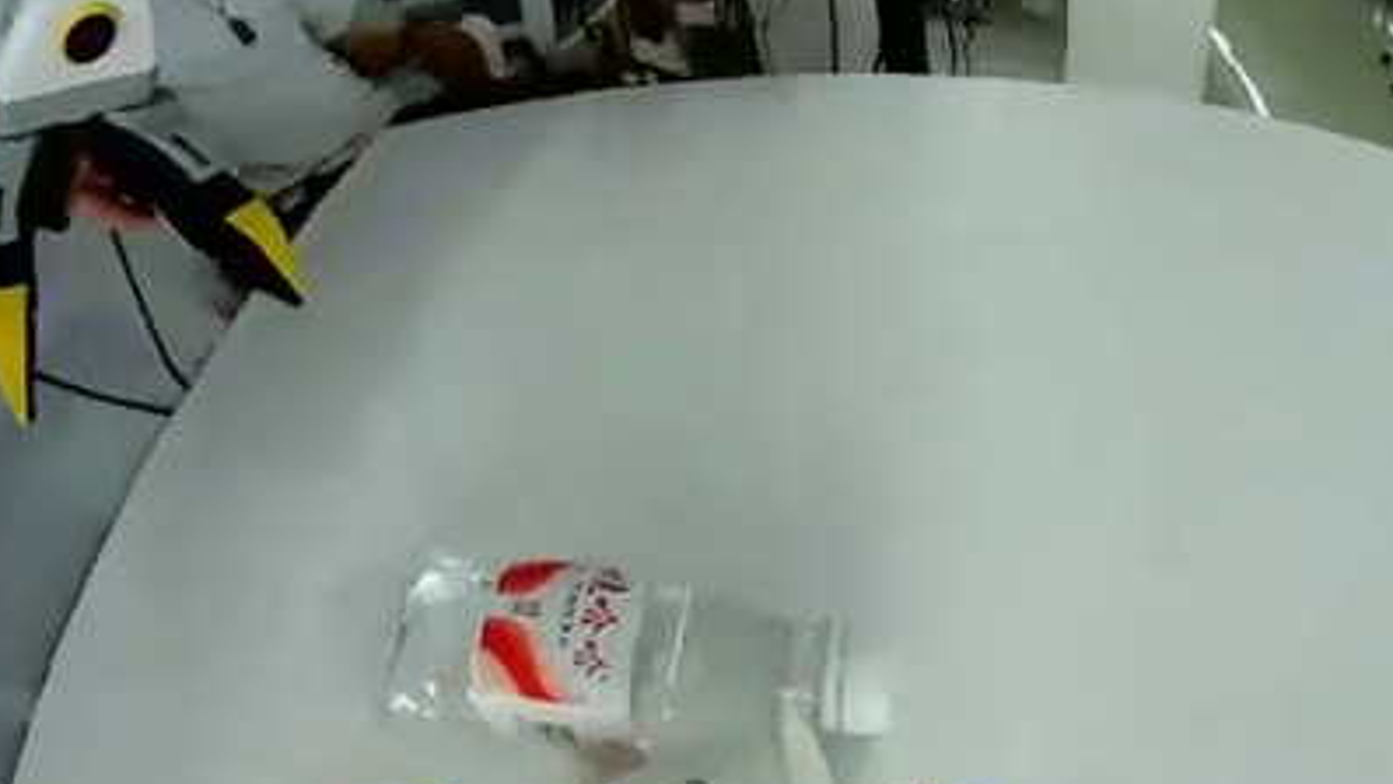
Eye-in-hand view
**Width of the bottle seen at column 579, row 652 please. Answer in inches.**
Around 1.7 inches across.

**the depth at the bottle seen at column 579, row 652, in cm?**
19.2 centimeters from the camera.

